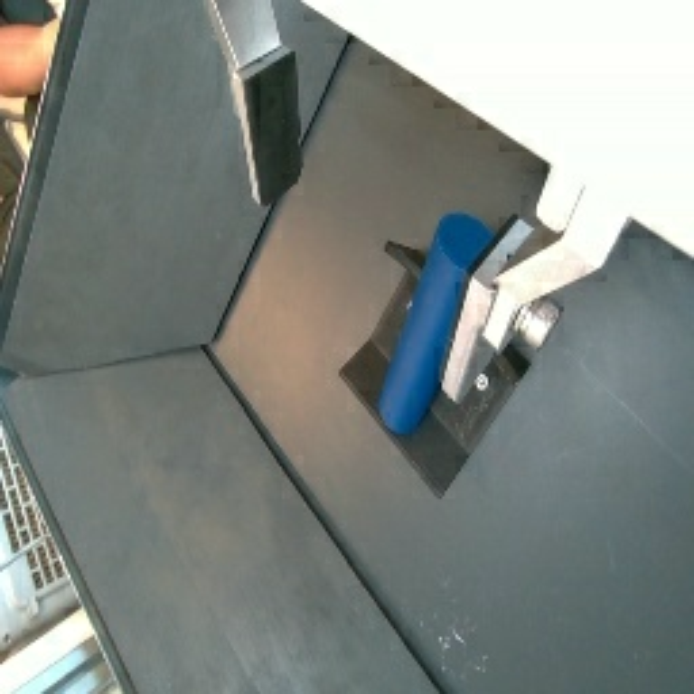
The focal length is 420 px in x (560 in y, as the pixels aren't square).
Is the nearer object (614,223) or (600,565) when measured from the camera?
(614,223)

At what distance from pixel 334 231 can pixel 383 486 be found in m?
0.193

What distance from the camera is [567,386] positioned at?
328 mm

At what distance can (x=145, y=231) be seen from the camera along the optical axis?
44.4 centimetres

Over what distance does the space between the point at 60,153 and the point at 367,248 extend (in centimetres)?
30.5

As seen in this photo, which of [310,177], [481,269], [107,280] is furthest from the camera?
[107,280]

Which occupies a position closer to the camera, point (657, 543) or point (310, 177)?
point (657, 543)

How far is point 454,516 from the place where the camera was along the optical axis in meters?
0.378

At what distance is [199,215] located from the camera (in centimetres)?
44.4

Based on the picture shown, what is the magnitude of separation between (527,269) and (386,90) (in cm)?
33.1

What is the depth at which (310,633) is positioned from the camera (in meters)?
0.397

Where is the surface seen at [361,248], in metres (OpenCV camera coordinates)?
(0.022, -0.071, 0.407)

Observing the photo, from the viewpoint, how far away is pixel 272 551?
42.4 cm

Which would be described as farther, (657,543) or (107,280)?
(107,280)

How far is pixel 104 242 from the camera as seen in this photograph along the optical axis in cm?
44.4

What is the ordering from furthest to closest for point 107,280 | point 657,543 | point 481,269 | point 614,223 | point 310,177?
point 107,280
point 310,177
point 657,543
point 481,269
point 614,223

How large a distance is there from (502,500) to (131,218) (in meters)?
0.414

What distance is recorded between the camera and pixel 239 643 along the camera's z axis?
391mm

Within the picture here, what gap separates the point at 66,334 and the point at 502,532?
0.483 meters

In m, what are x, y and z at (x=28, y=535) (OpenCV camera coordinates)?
(-0.596, 0.271, 0.803)

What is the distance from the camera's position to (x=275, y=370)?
1.527ft

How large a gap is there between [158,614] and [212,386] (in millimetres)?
184

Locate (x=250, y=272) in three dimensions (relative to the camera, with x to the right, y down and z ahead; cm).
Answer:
(-9.9, -6.3, 47.5)
